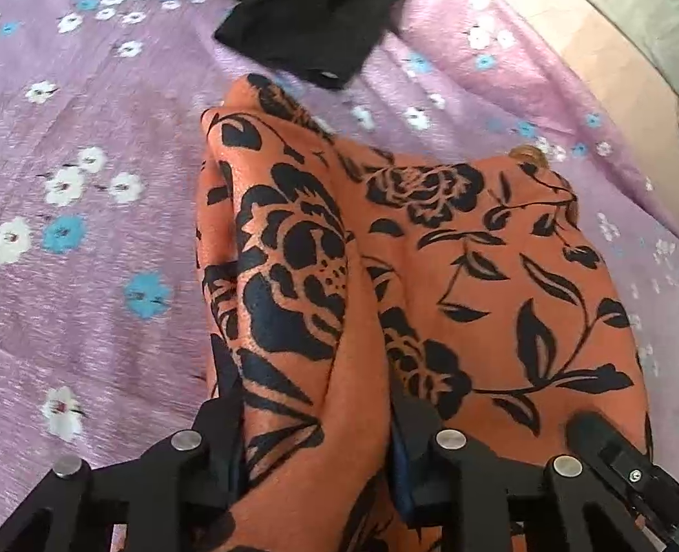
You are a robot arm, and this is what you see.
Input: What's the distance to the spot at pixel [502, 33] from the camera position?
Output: 382 mm
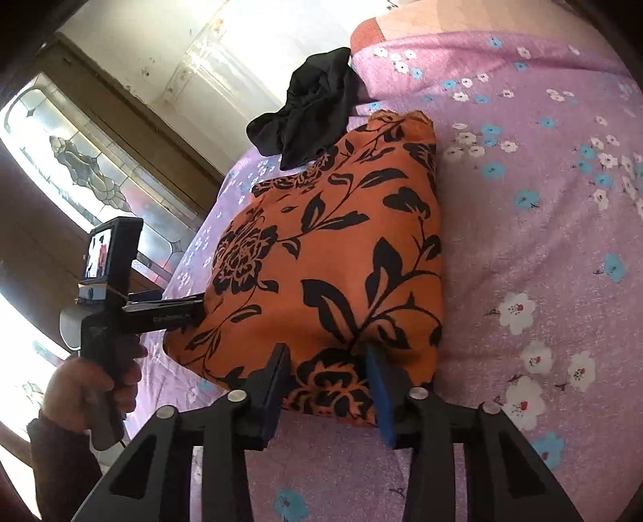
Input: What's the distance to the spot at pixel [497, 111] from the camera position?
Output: 186 mm
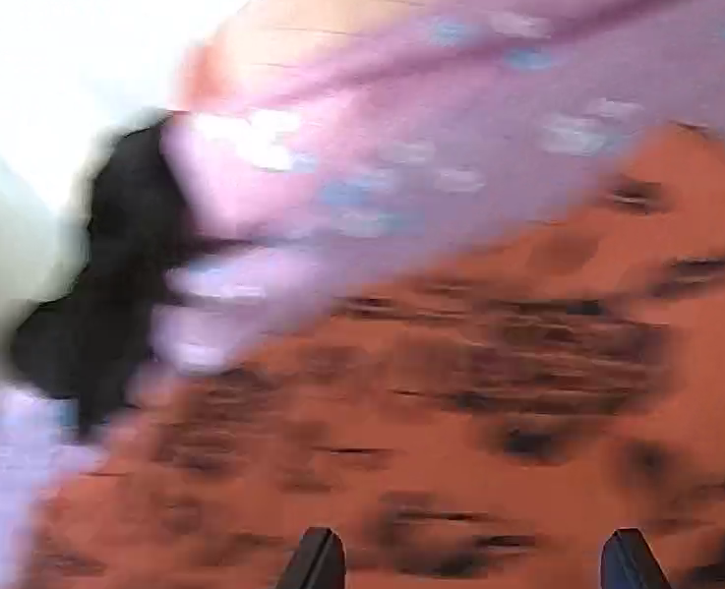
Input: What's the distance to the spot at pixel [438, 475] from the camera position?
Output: 188 mm
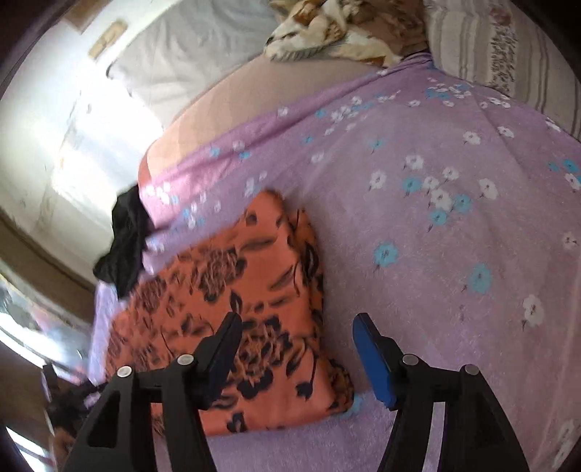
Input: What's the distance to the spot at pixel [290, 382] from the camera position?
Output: 145 mm
